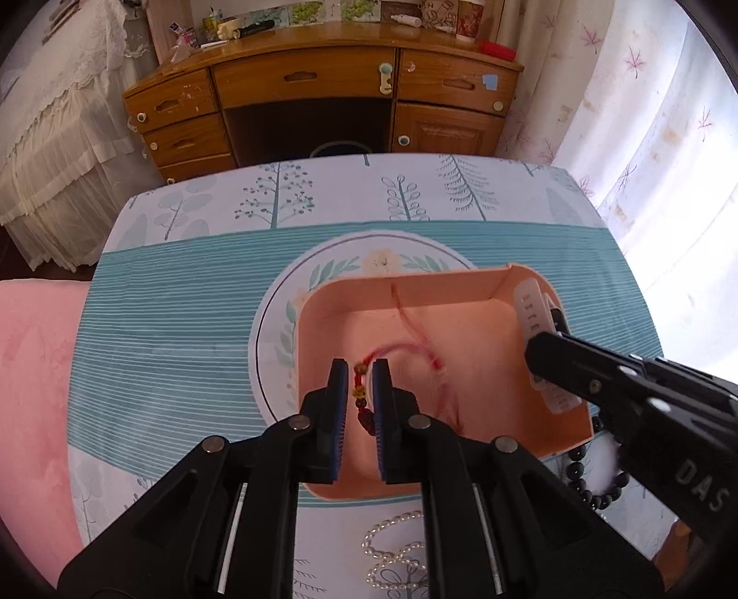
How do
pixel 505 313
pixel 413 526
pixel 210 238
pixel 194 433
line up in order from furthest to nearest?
pixel 210 238, pixel 505 313, pixel 194 433, pixel 413 526

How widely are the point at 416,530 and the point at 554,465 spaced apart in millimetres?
114

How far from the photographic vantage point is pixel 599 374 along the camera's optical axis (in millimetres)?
67

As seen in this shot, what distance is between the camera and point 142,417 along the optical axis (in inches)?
6.32

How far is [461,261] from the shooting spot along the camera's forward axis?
23.7 cm

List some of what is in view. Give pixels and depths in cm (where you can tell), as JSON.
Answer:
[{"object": "wooden desk", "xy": [323, 88], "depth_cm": 60.6}, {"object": "red cord bracelet", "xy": [360, 392]}, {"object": "pearl necklace", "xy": [390, 556]}, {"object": "pink open box", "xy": [397, 295], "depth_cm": 19.6}, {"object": "black bead bracelet", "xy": [595, 484]}, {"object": "watch", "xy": [535, 318], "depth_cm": 11.0}]

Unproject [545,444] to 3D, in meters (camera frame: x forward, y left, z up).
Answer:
(0.147, -0.130, -0.110)

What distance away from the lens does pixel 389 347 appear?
197 mm

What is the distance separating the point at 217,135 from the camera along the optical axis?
2.295 feet

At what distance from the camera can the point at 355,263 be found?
235 millimetres

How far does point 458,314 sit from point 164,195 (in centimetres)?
36.5

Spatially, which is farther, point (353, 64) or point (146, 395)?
point (353, 64)

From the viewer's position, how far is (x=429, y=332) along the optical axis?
20.3 centimetres

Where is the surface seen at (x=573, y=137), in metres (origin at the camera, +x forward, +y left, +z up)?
(0.398, -0.433, 0.312)

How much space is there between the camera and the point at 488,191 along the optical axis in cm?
28.7

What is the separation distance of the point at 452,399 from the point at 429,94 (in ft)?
2.459

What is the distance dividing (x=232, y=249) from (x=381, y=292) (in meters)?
0.147

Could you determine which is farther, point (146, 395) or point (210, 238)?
point (210, 238)
